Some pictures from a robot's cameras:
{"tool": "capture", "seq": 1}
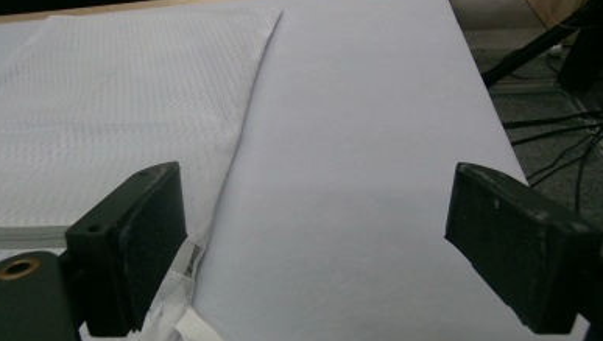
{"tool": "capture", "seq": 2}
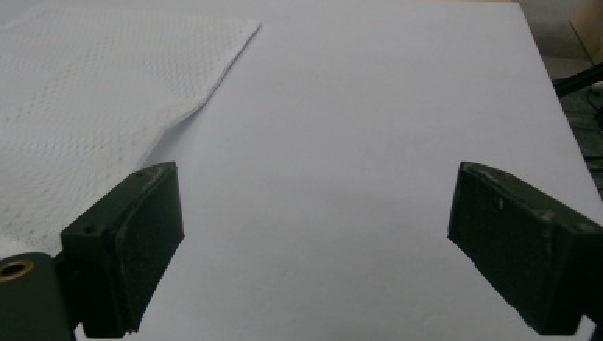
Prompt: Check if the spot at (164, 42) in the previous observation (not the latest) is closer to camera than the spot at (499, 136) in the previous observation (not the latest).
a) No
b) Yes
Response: a) No

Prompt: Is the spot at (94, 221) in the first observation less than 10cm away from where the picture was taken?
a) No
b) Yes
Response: b) Yes

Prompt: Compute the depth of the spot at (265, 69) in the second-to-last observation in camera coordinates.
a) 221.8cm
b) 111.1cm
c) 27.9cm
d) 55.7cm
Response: c) 27.9cm

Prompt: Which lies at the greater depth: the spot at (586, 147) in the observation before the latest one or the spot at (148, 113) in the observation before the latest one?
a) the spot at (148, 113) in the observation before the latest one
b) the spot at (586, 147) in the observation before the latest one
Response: b) the spot at (586, 147) in the observation before the latest one

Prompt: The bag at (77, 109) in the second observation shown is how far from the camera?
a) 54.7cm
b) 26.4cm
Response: b) 26.4cm

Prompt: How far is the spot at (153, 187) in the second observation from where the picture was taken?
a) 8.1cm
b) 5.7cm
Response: a) 8.1cm

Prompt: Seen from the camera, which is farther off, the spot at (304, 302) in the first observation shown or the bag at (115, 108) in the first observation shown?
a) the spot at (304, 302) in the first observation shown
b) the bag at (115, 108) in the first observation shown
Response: b) the bag at (115, 108) in the first observation shown

